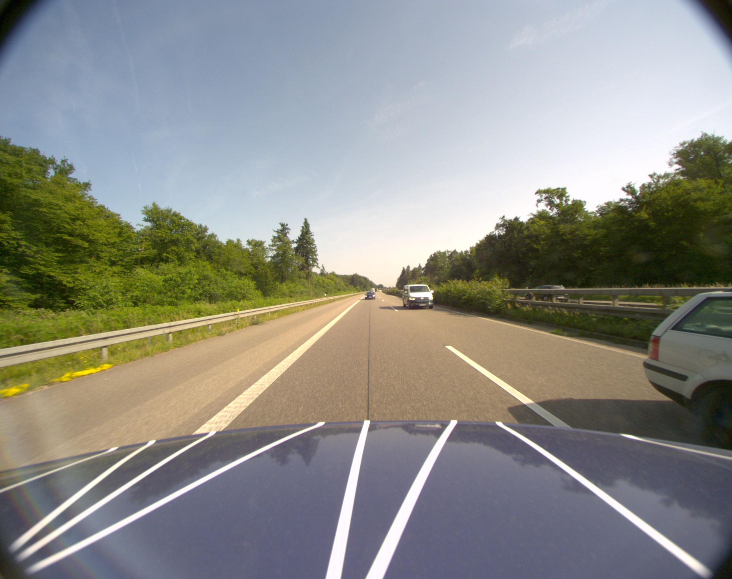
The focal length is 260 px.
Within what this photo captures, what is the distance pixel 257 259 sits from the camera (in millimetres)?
63698

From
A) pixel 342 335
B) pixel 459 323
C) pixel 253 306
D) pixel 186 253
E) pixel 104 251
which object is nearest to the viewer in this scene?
pixel 342 335

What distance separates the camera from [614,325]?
11.7 ft

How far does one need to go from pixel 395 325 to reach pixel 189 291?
27065 mm

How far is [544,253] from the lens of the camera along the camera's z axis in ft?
151

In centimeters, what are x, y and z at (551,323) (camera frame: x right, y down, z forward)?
(319, 54, 446)

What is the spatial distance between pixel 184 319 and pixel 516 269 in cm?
6438

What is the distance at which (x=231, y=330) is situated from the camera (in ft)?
37.8

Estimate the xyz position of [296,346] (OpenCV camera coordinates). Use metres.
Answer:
(-2.22, 1.70, 8.02)

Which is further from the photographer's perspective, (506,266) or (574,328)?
(506,266)

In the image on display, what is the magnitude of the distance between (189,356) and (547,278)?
187ft

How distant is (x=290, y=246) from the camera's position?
5513 centimetres

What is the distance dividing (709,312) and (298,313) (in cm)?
1996

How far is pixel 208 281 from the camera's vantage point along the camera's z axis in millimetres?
34750

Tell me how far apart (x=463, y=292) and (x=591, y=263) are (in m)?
35.6

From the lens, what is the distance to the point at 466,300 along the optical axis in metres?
16.6

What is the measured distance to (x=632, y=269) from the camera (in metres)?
31.8

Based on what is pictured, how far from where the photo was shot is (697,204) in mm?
27178

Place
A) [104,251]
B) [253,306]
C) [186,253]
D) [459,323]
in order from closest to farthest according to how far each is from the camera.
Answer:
[459,323] → [253,306] → [104,251] → [186,253]

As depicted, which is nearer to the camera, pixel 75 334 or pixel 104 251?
pixel 75 334

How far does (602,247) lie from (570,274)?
5546 mm

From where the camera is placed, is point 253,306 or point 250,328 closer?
point 250,328

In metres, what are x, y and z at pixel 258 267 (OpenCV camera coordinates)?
(-26.82, -6.11, 63.52)
